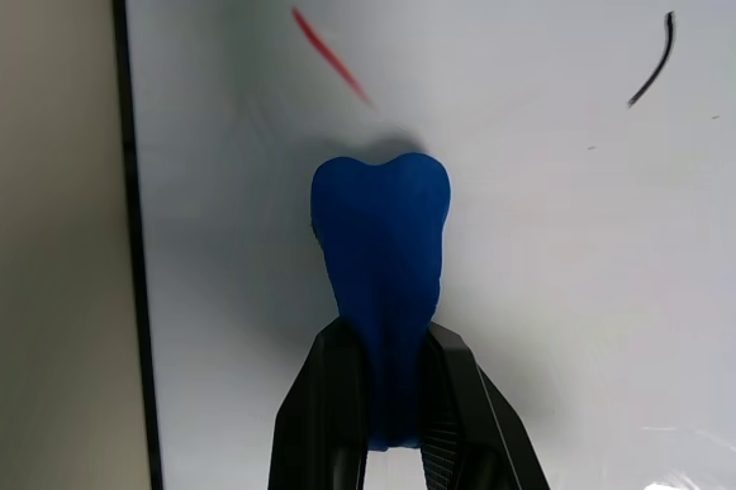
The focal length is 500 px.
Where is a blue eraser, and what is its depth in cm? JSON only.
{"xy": [378, 214], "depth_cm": 11.8}
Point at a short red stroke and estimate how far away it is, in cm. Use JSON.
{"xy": [302, 22], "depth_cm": 13.1}
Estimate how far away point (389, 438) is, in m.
0.117
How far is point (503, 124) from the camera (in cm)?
13.4
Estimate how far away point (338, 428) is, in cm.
8.6
